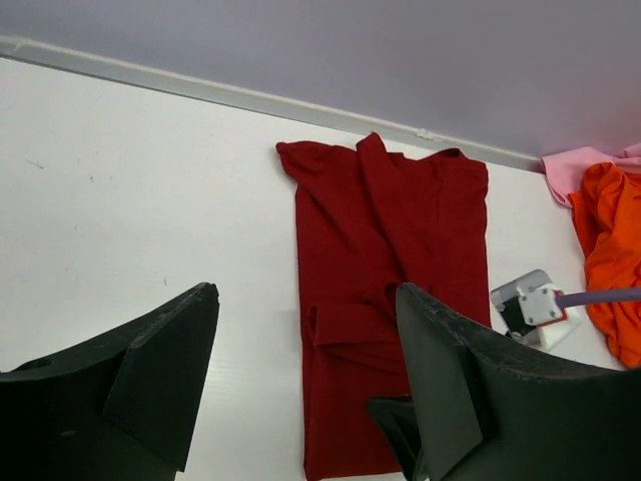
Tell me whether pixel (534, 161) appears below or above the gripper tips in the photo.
Above
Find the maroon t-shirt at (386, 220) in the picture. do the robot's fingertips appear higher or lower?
Lower
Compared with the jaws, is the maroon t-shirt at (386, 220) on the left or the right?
Right
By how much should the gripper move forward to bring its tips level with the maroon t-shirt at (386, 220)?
0.245 m
